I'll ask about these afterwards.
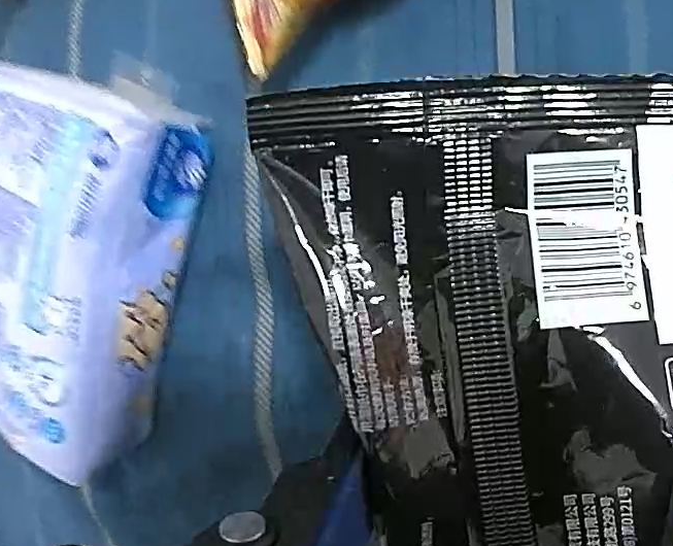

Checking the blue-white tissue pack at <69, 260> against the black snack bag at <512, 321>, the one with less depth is the black snack bag.
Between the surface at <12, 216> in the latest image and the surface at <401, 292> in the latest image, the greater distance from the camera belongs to the surface at <12, 216> in the latest image.
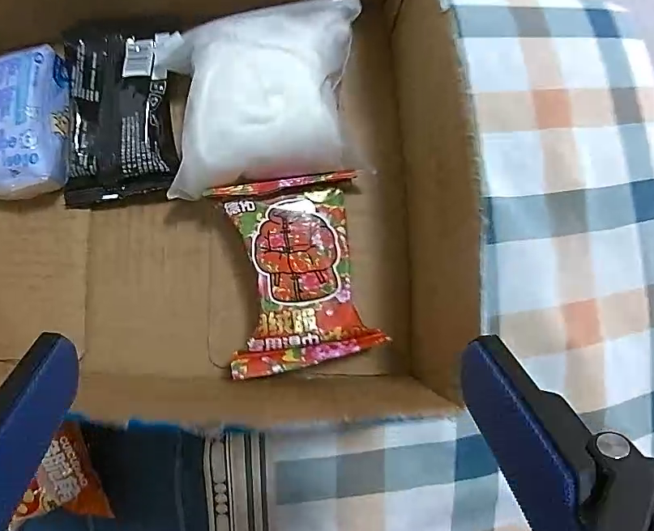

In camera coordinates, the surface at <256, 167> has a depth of 30 cm.
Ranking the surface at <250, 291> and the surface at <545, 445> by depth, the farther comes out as the surface at <250, 291>.
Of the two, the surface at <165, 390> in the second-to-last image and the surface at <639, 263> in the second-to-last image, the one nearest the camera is the surface at <639, 263> in the second-to-last image.
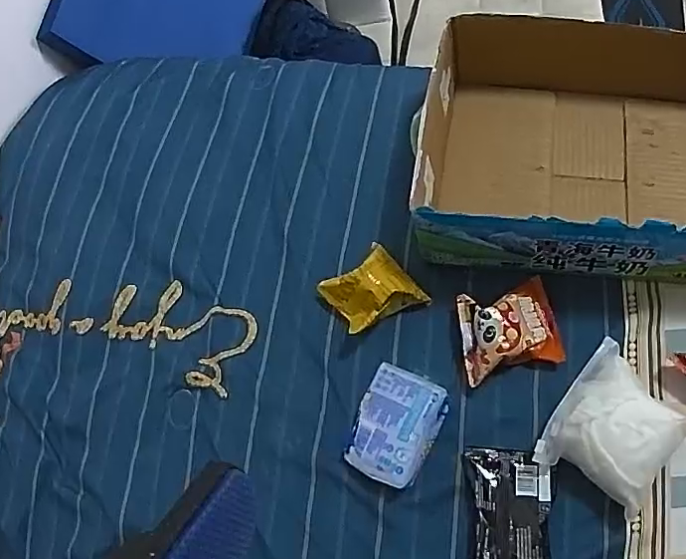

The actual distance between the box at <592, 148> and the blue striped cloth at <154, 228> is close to 50 cm.
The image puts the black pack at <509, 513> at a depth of 47 cm.
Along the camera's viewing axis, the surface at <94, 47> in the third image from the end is 18 cm out.
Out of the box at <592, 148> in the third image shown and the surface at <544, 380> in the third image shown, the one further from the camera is the box at <592, 148> in the third image shown.
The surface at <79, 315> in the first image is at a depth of 16 cm.
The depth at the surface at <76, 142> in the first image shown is 15 cm.
